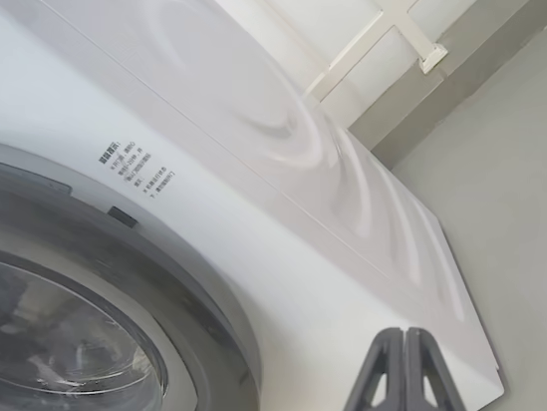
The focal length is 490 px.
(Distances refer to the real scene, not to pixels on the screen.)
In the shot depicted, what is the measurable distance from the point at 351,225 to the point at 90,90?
10.77 inches

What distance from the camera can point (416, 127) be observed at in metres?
1.215

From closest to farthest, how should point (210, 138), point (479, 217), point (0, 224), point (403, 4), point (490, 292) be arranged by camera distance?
1. point (0, 224)
2. point (210, 138)
3. point (490, 292)
4. point (479, 217)
5. point (403, 4)

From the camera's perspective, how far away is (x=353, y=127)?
1445 millimetres

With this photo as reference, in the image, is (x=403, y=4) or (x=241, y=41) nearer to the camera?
(x=241, y=41)

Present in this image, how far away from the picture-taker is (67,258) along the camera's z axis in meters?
0.401

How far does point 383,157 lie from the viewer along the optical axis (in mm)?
1255

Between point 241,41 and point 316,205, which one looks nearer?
point 316,205

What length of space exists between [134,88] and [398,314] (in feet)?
0.961

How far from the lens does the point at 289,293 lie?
459mm

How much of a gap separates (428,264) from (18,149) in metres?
0.478

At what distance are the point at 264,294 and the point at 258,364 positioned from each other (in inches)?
2.92

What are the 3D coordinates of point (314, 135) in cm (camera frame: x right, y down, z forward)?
(5.4, -9.3, 69.4)

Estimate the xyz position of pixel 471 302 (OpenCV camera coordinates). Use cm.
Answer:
(28.9, 13.9, 68.6)

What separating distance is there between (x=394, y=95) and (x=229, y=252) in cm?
103.0

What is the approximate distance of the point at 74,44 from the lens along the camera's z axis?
0.402m

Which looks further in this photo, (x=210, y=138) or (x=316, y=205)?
(x=316, y=205)

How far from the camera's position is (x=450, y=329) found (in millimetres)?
541

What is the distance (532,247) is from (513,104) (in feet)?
1.405

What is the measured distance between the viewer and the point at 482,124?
104.5cm

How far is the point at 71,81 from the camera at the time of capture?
0.385 meters

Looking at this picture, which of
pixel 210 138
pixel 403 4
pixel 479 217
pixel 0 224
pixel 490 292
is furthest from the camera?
pixel 403 4

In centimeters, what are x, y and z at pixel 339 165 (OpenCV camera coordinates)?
(8.6, -5.5, 68.0)
